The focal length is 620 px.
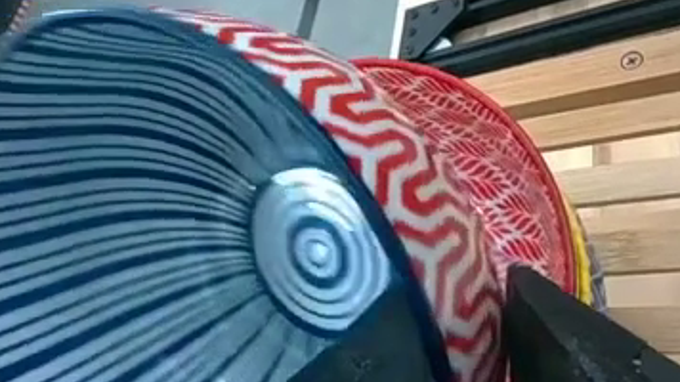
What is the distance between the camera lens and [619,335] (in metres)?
0.074

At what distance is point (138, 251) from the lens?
15.5 cm

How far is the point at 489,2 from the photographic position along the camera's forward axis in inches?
19.97

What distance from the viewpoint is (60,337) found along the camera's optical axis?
152 mm

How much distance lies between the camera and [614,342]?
7.2cm

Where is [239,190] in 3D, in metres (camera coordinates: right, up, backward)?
(-0.023, 0.000, -0.151)

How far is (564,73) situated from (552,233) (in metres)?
0.147

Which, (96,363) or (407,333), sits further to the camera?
(96,363)

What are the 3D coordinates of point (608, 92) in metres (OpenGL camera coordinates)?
(0.107, 0.039, -0.235)

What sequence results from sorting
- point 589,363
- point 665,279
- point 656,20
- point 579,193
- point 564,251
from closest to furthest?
point 589,363
point 564,251
point 665,279
point 579,193
point 656,20

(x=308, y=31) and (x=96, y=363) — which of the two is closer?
(x=96, y=363)

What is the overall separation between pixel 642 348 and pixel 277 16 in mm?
2568

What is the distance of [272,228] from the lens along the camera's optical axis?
0.496ft

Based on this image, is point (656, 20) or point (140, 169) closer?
point (140, 169)

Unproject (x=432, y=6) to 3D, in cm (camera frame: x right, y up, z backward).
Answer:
(8.3, 16.4, -54.1)

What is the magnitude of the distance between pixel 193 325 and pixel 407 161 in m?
0.091

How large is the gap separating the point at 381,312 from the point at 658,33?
430mm

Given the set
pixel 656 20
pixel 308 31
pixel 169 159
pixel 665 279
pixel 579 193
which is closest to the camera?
pixel 169 159

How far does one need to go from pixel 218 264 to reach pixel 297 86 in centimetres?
8.0

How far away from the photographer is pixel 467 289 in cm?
8.6

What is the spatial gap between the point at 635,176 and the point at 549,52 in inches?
10.92

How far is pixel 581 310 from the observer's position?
83 mm

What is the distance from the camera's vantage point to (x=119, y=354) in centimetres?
15.3
